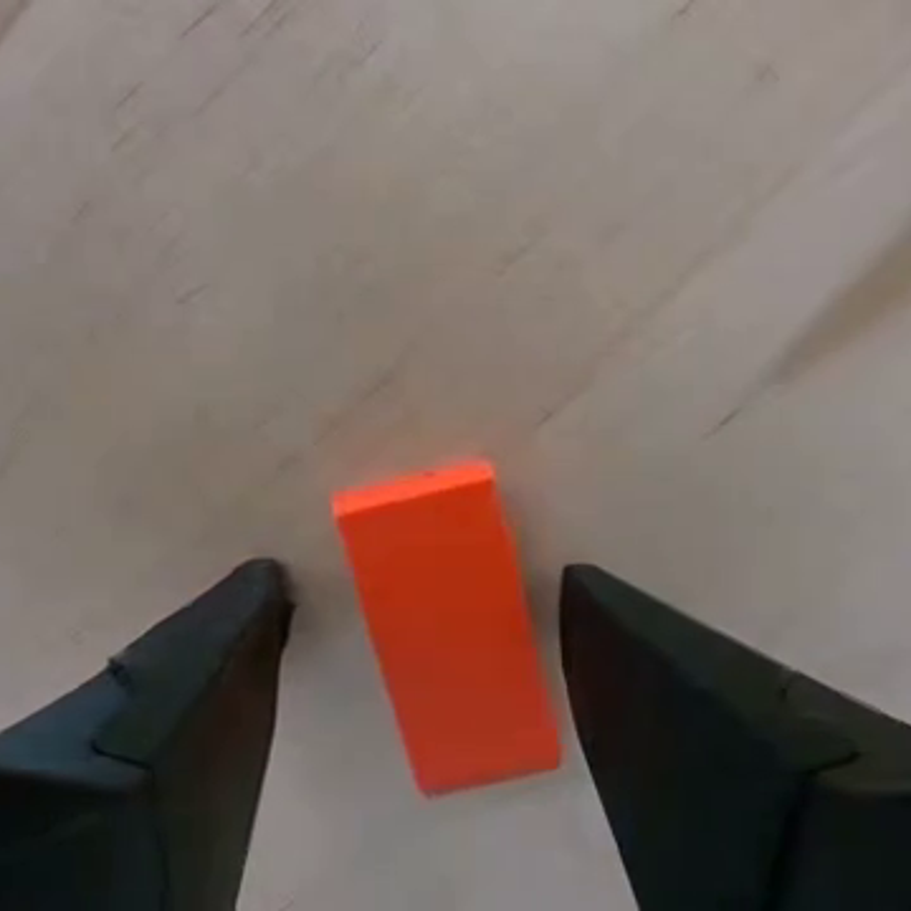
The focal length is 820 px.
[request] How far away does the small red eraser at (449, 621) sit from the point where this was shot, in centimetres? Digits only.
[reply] 9.6
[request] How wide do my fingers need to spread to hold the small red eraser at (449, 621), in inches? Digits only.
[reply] 0.7
